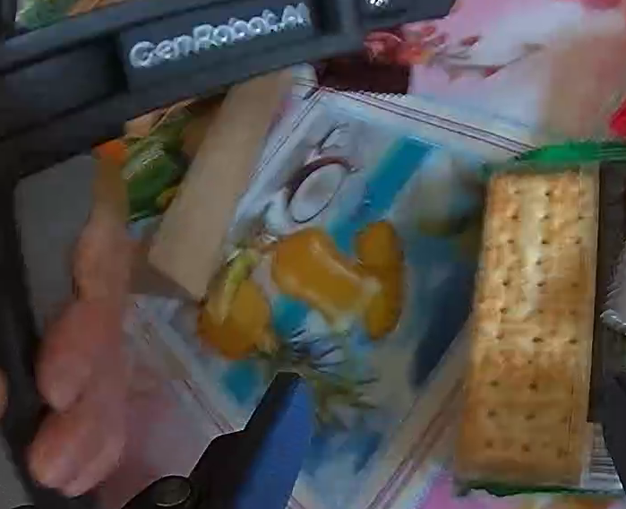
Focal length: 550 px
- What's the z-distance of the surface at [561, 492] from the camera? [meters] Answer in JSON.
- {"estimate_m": 0.122}
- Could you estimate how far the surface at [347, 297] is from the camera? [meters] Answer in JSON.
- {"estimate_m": 0.196}
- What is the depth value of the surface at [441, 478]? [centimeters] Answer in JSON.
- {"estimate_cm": 14.4}
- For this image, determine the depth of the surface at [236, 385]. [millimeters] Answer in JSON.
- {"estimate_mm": 208}
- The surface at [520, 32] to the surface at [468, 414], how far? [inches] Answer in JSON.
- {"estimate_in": 6.6}
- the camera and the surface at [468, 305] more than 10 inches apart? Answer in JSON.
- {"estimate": false}
